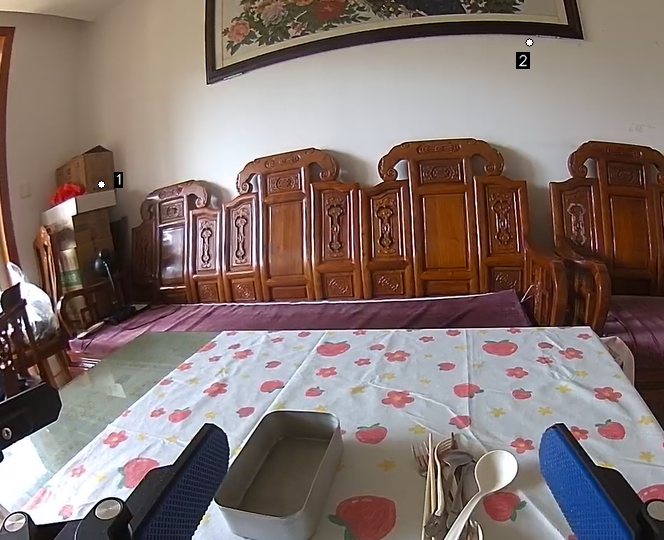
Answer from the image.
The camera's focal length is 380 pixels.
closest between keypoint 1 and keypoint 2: keypoint 2
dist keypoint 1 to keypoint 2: 239.5 centimetres
